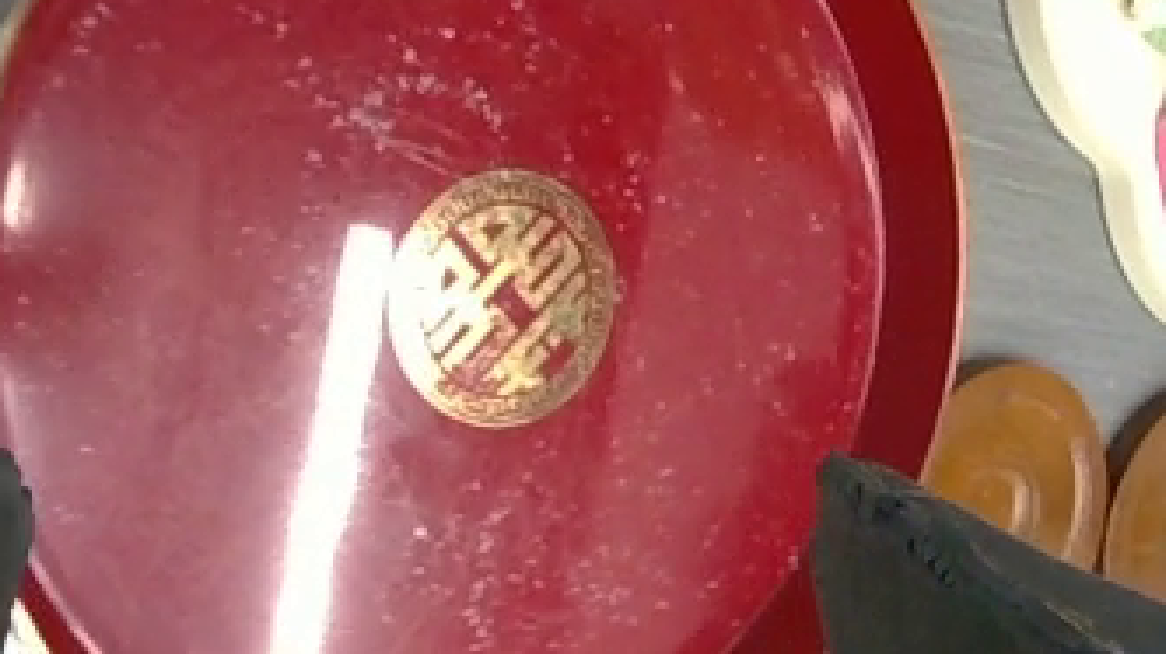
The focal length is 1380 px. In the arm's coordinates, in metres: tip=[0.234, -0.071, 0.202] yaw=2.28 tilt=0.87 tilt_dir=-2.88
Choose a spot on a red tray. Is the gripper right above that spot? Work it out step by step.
Red tray: pixel (194, 96)
Going straight down, the gripper lands at: (36, 308)
Gap right in the image ≈ 0.038 m
Gap up in the image ≈ 0.049 m
Image right, in the arm's axes = (cos(yaw), sin(yaw)) = (cos(2.28), sin(2.28)) = (-0.651, 0.759)
Image up, in the arm's axes = (-sin(yaw), cos(yaw)) = (-0.759, -0.651)
Move = gap right × image right + gap up × image up = 0.038 × (-0.651, 0.759) + 0.049 × (-0.759, -0.651) = (-0.062, -0.003) m
New position = tip + move = (0.234, -0.071) + (-0.062, -0.003) = (0.172, -0.074) m
Length of the move = √((-0.062)² + (-0.003)²) = 0.062 m
Lined up (within 0.02 m)? 0.062 ≥ 0.02, so no
